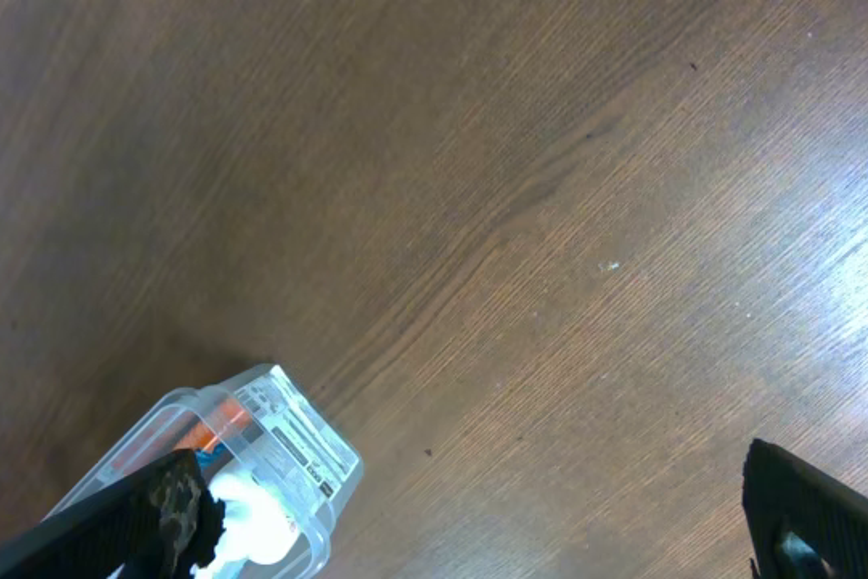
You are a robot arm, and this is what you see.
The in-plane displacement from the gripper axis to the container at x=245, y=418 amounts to 13.0 cm left and 13.6 cm down.
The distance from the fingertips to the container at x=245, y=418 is 26.5 cm.
